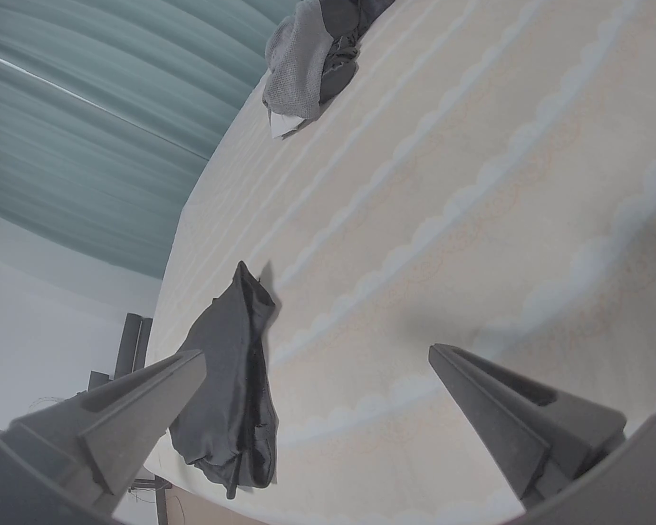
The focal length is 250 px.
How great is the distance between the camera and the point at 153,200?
1.666m

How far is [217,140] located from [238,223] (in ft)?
4.553

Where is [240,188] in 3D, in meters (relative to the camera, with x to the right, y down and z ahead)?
(-0.192, -0.160, 0.507)

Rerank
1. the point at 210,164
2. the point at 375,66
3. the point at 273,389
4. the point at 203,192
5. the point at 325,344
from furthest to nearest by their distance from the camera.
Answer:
the point at 210,164 → the point at 203,192 → the point at 375,66 → the point at 273,389 → the point at 325,344

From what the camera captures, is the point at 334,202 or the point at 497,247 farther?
the point at 334,202

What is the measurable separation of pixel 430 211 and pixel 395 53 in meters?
0.230

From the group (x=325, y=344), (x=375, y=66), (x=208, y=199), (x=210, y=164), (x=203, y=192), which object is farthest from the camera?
(x=210, y=164)

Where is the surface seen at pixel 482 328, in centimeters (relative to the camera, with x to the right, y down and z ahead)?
(7.9, 3.5, 11.5)

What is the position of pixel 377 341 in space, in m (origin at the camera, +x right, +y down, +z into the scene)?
(0.033, 0.052, 0.162)

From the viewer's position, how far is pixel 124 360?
5.825 ft

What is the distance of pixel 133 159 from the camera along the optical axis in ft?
4.459

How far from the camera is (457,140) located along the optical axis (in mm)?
152

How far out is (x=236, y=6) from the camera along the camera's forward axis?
85.5 centimetres

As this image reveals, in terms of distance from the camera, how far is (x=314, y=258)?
0.786ft

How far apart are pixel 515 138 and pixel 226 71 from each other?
1.626 m

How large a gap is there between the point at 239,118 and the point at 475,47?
107.4cm

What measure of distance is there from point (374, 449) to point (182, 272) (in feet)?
2.649

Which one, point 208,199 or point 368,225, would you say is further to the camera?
point 208,199

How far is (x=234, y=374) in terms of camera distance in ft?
0.826

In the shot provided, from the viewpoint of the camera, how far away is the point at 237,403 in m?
0.227

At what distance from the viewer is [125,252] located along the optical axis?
1.987 metres

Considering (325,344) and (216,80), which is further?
(216,80)

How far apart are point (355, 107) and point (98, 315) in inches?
118.38
